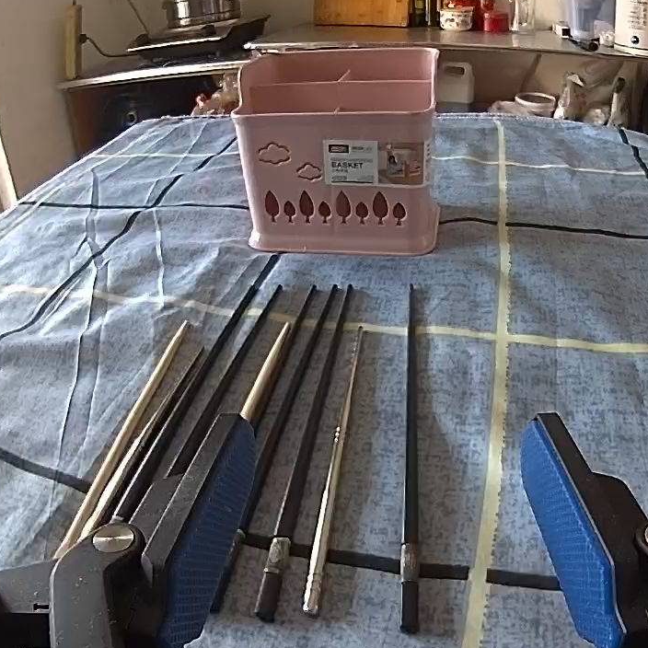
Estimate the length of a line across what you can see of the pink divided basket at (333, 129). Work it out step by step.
Real size ≈ 13.9 cm
Edge pixels: (240, 150), (430, 150)
Size in the image = 430 - 240 = 190 px
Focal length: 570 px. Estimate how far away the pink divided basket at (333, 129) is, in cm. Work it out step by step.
Depth = focal length * real size / size in the image = 570 * 13.9 / 190 = 41.7 cm
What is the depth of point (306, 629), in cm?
18.4
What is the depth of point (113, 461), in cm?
25.3
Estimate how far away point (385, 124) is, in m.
0.377
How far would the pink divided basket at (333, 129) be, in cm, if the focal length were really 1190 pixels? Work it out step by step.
Depth = focal length * real size / size in the image = 1190 * 13.9 / 190 = 87.1 cm
